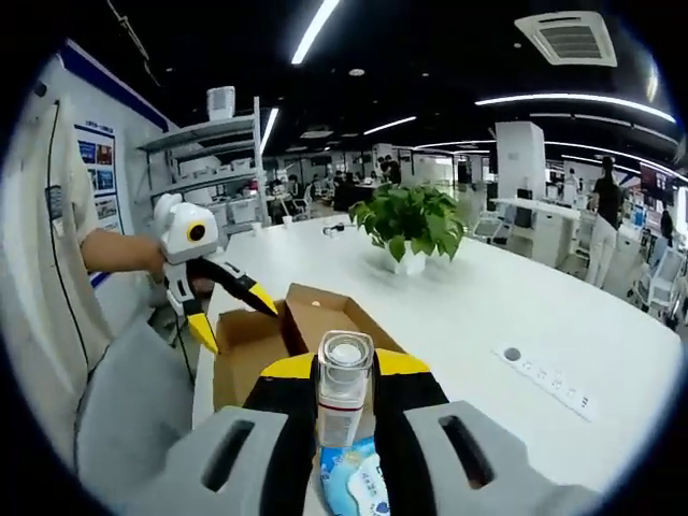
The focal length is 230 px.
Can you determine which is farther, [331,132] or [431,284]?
[331,132]

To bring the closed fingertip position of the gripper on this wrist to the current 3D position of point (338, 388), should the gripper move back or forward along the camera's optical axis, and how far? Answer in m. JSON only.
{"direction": "back", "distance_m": 0.018}

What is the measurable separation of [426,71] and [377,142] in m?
3.217

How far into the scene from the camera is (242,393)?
31.6 centimetres

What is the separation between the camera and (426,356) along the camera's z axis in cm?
39.1

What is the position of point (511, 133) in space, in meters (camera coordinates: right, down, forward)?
(3.841, -2.785, 3.641)

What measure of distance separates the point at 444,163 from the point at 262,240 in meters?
5.508

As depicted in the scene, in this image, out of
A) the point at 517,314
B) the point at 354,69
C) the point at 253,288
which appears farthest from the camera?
the point at 354,69

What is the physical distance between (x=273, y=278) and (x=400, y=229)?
0.471 m

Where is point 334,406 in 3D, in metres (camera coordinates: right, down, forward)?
(-0.006, 0.090, 0.112)

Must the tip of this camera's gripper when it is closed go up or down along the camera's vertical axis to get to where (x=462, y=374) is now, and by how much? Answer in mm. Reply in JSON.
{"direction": "down", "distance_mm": 162}

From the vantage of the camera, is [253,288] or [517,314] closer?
[253,288]

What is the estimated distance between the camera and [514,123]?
346.0 centimetres

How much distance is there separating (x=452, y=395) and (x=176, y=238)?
1.509 ft

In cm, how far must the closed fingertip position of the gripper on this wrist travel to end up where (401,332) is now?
38.0

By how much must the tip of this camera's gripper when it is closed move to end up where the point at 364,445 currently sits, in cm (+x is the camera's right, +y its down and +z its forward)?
(1.3, 17.7, 7.4)

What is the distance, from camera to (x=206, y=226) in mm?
245

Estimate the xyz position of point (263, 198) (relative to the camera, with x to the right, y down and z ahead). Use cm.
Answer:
(-81.7, -56.2, 213.7)

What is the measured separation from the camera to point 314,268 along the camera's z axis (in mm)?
856

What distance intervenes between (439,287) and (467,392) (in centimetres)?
37.9

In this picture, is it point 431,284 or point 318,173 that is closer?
point 431,284

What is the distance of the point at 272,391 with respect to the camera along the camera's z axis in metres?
0.069

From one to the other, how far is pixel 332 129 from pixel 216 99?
158.41 inches

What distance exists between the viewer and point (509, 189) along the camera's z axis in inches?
161.27

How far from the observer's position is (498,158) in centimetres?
415.3

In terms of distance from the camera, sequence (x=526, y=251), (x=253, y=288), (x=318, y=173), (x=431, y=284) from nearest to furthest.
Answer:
(x=253, y=288) < (x=431, y=284) < (x=526, y=251) < (x=318, y=173)

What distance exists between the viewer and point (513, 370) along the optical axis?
298 mm
